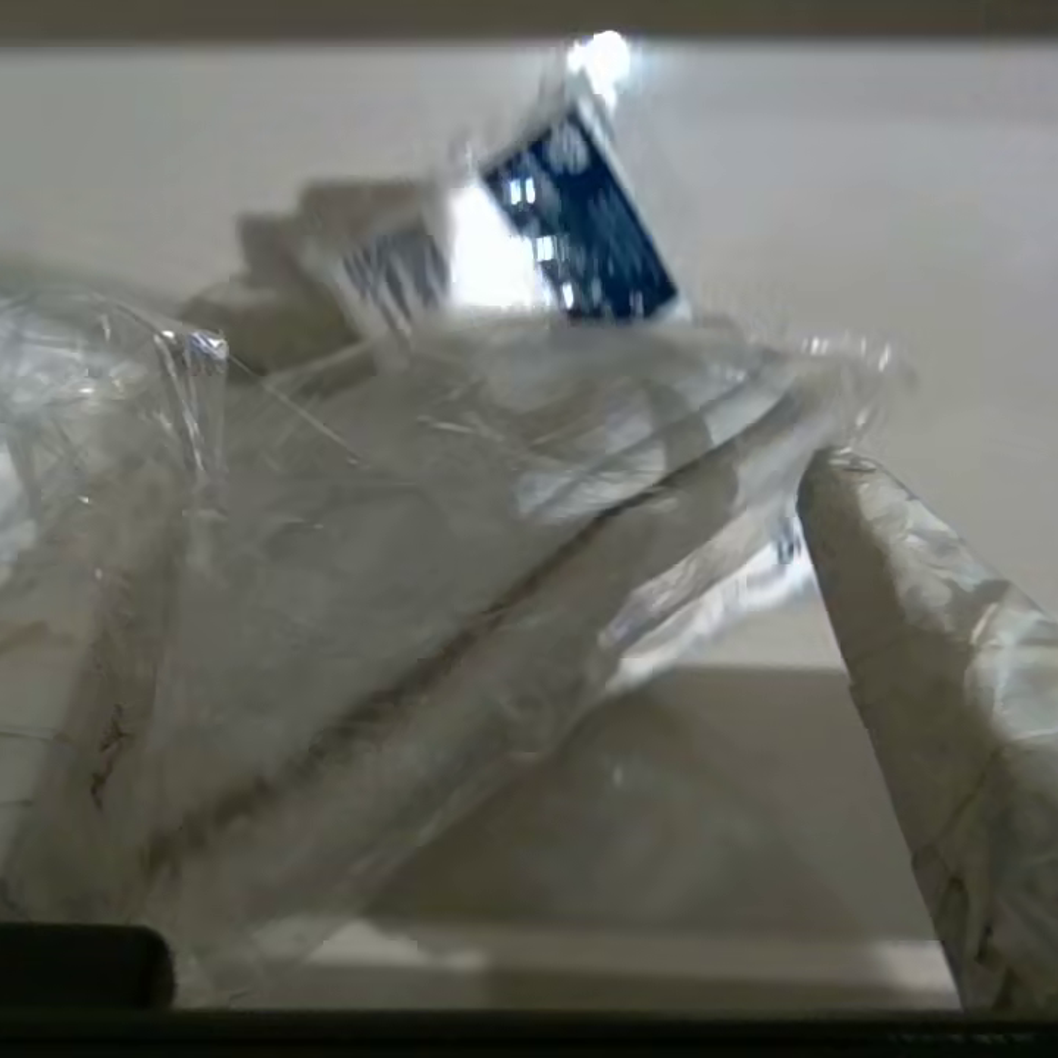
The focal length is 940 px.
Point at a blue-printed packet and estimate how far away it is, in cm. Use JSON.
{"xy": [525, 237], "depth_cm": 32.1}
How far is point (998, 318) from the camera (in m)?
0.327
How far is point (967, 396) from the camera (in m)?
0.338
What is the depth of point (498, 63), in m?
0.304
